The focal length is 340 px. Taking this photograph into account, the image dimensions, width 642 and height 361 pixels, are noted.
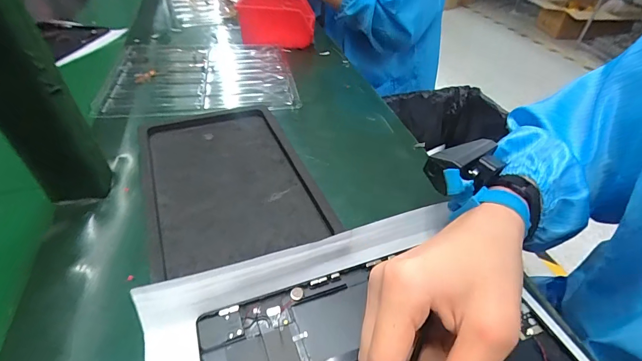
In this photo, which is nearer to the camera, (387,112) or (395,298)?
(395,298)

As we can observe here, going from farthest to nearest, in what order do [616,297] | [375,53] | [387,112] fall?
1. [375,53]
2. [387,112]
3. [616,297]

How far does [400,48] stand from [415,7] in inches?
4.30

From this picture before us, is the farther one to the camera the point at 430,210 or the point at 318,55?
the point at 318,55

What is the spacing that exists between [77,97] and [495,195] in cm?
73.9

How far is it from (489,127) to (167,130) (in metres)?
0.767

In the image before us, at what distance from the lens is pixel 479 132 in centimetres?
87.7

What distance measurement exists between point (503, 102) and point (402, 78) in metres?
1.939

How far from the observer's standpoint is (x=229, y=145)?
1.321 feet

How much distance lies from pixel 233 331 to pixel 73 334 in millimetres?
106

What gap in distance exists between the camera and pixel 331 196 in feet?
1.167

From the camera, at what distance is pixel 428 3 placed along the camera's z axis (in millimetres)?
684

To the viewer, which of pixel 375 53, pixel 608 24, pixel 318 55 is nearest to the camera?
pixel 318 55

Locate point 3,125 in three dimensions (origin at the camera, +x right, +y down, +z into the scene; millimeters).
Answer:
(-238, -42, 258)

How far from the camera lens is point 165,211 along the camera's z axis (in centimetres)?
31.8

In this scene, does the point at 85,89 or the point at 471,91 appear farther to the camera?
the point at 471,91

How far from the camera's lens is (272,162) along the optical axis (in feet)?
1.251

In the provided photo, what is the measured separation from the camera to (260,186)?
348mm

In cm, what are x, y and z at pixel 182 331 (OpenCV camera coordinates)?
(-9.6, 10.5, 23.8)

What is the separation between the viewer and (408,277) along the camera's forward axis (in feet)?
0.623

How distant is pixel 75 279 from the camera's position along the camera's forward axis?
0.869 ft

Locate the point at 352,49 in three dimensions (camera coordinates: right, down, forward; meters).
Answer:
(0.071, -0.301, 0.791)

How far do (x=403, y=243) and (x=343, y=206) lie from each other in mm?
71
